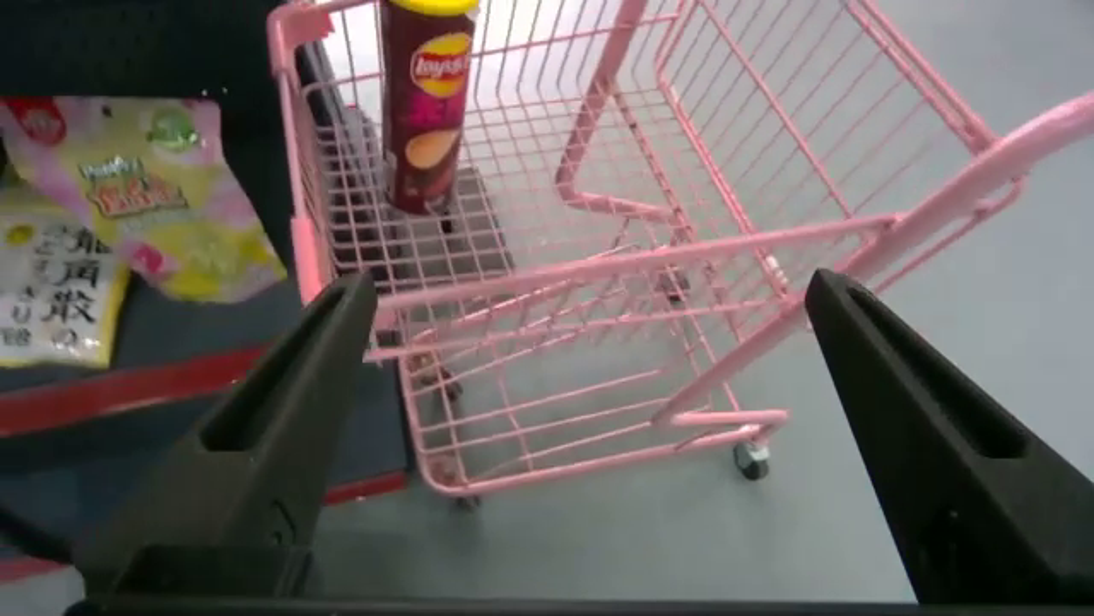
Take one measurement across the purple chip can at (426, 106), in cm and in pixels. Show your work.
True size ≈ 5.8 cm
Opposite edges: (385, 106), (464, 106)
Size in pixels = 464 − 385 = 79 px
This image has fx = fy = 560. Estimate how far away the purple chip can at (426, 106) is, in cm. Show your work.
Distance from the camera = focal length × true size / size in pixels = 560 × 5.8 / 79 = 41.1 cm
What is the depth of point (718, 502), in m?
1.027
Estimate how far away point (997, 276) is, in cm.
135.9
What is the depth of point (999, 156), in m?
0.324
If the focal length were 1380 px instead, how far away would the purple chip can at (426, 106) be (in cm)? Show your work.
Distance from the camera = focal length × true size / size in pixels = 1380 × 5.8 / 79 = 101.3 cm
